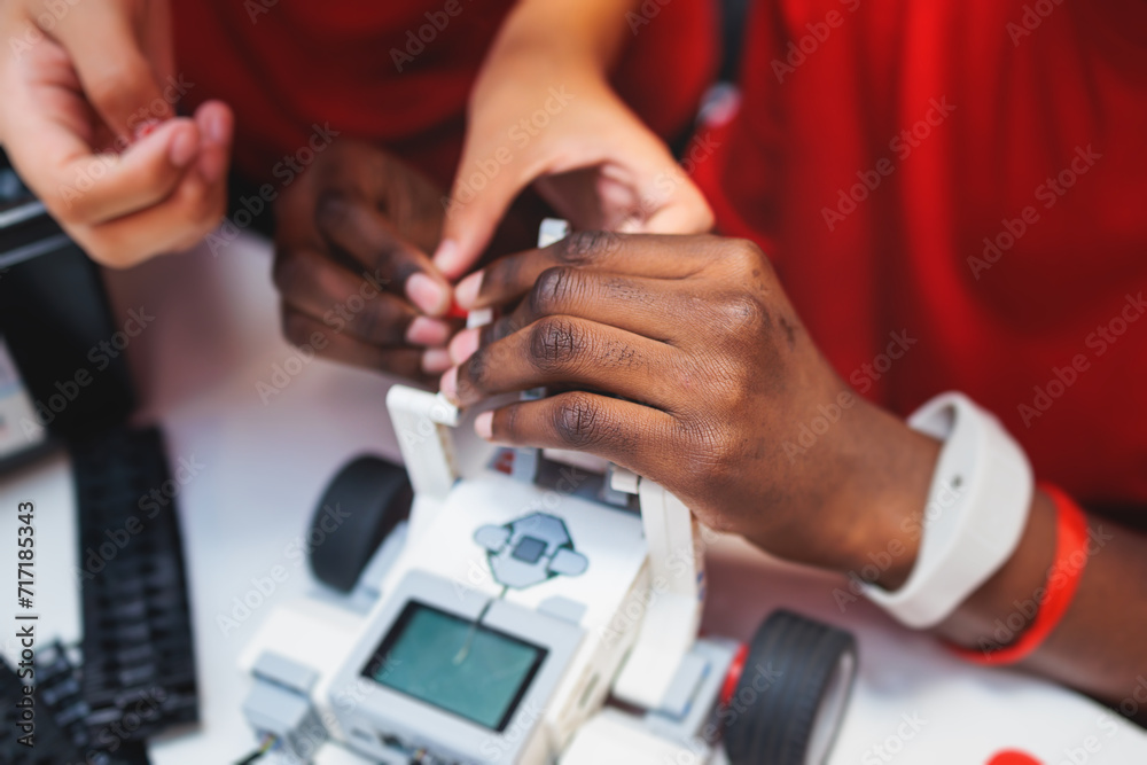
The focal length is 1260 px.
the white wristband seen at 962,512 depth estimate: 32 cm
